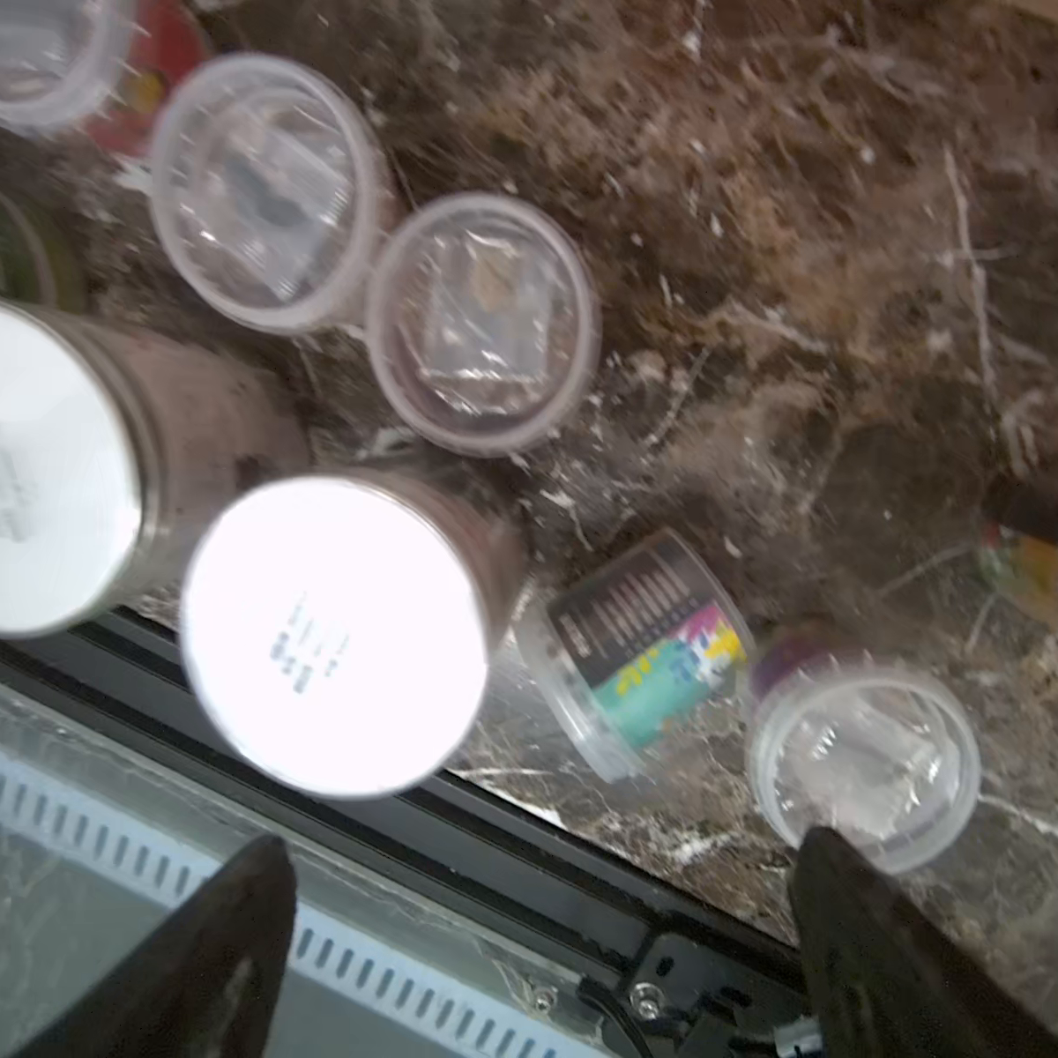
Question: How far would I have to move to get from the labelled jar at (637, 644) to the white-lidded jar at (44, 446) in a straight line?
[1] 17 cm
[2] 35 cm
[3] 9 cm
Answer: 1

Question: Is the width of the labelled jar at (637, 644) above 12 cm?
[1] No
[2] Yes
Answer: 1

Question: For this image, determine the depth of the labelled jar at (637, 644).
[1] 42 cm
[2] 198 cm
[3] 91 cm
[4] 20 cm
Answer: 4

